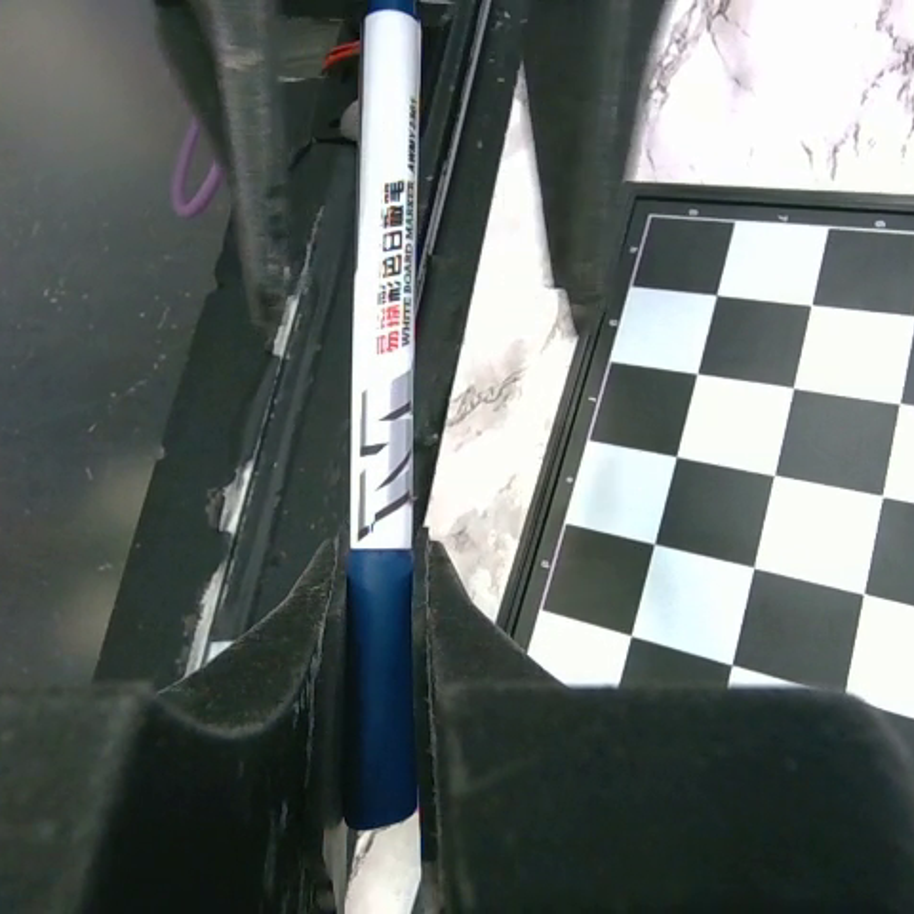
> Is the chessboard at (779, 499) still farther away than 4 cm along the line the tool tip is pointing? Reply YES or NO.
YES
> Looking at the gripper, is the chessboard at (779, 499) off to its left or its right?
right
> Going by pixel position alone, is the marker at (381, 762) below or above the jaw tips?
below
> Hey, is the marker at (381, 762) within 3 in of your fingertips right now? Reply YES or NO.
YES
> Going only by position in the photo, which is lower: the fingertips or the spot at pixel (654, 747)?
the spot at pixel (654, 747)
